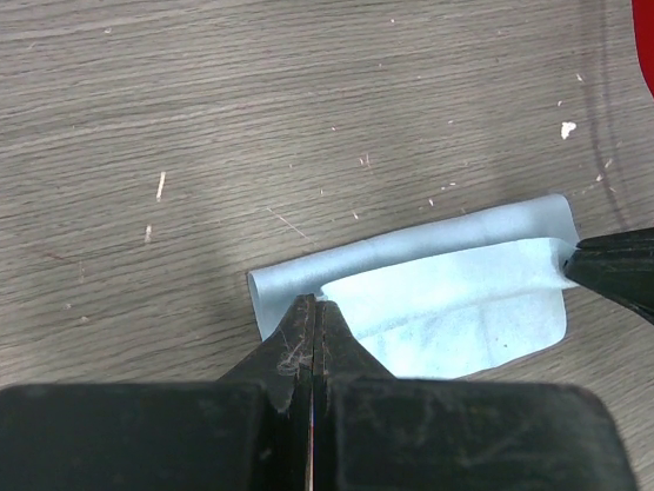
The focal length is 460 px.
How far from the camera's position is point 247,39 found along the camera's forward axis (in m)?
0.177

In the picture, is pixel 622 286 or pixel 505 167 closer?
pixel 622 286

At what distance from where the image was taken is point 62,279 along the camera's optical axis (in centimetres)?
15.0

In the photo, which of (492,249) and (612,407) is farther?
(612,407)

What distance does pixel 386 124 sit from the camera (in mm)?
191

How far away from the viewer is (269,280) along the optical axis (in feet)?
0.539

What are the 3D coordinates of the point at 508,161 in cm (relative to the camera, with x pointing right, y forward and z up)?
(8.1, 20.7, 3.7)

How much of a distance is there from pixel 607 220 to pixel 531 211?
2.23 inches

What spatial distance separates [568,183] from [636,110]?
6.0 centimetres

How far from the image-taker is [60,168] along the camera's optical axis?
0.153 meters

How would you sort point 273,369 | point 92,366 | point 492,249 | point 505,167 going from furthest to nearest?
point 505,167
point 492,249
point 92,366
point 273,369

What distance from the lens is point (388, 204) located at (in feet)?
0.615

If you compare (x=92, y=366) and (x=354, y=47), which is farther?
(x=354, y=47)

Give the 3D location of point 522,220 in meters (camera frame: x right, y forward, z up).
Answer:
(0.081, 0.191, 0.010)

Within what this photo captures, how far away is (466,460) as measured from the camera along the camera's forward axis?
3.1 centimetres

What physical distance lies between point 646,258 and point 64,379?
0.197 metres

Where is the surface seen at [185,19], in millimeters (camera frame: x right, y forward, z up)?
(-52, 170, 84)

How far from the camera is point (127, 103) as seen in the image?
0.161 metres

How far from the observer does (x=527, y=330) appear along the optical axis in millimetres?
201

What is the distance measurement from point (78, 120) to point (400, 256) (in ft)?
0.411

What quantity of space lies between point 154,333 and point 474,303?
12.0cm

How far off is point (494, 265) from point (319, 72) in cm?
10.2

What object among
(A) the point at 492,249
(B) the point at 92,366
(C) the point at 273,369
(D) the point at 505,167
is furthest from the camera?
(D) the point at 505,167
